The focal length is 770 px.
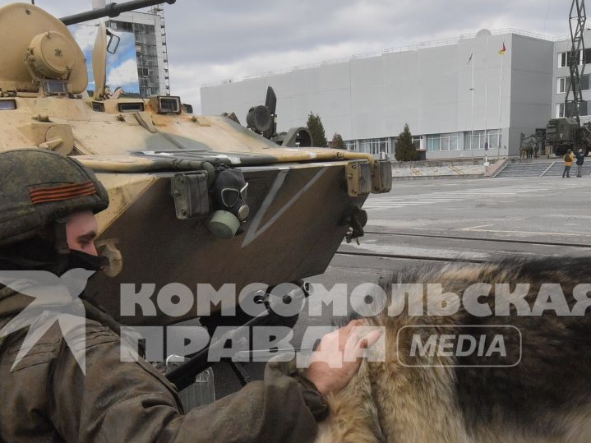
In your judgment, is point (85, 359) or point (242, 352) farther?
point (242, 352)

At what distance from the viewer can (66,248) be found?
2.10 meters

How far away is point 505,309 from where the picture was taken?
2130 millimetres

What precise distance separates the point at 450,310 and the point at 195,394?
132 inches

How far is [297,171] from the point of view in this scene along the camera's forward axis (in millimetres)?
5156

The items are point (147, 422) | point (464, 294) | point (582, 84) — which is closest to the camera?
point (147, 422)

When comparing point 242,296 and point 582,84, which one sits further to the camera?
point 582,84

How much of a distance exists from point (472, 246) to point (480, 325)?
10.3 m

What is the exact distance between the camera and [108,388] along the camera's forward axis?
1771mm

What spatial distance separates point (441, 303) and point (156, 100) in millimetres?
4589

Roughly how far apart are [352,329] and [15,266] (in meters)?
0.98

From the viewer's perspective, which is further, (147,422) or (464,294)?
(464,294)

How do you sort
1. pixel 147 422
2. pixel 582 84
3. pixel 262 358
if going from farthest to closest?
1. pixel 582 84
2. pixel 262 358
3. pixel 147 422

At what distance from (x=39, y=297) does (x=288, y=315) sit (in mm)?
4355

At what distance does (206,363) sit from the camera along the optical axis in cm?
527

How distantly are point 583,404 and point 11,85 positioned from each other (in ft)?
16.5

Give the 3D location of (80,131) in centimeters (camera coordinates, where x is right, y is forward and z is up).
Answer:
(-147, 540, 59)

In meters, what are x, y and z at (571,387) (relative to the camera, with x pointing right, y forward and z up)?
(0.72, 1.97, -0.44)

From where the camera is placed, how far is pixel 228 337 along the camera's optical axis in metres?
5.51

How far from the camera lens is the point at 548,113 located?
58404mm

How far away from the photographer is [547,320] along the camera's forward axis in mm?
2046

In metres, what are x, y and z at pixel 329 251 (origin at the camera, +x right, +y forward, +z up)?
(0.28, 6.38, -0.27)

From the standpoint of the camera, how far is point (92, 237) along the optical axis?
2.17m
